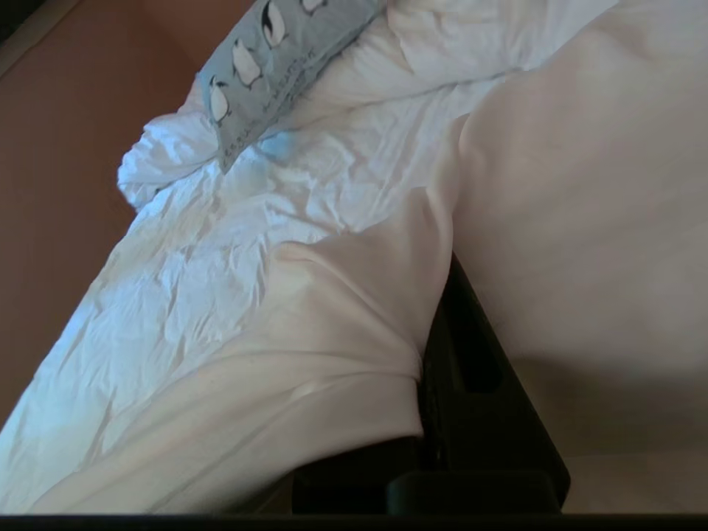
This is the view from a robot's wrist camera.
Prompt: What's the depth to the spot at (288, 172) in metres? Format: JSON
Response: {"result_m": 1.162}

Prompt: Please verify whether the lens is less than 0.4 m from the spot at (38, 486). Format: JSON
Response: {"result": false}

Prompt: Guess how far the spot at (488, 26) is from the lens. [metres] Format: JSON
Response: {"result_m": 0.829}

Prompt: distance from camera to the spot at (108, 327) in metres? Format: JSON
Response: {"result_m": 1.213}

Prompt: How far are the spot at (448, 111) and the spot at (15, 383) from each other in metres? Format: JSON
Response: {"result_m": 2.064}

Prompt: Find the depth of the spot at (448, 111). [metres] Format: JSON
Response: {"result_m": 0.919}

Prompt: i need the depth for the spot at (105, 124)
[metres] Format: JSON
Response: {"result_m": 2.414}

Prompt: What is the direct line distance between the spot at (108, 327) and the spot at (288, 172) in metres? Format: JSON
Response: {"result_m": 0.611}

